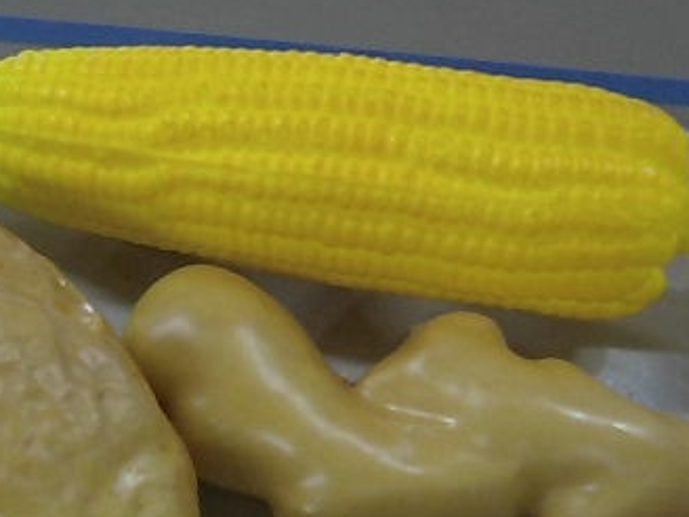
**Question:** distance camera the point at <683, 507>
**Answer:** roughly 18.2 cm

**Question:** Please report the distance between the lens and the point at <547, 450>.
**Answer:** roughly 17.8 cm

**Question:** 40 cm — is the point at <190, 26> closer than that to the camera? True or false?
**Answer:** true

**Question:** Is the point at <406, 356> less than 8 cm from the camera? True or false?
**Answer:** false

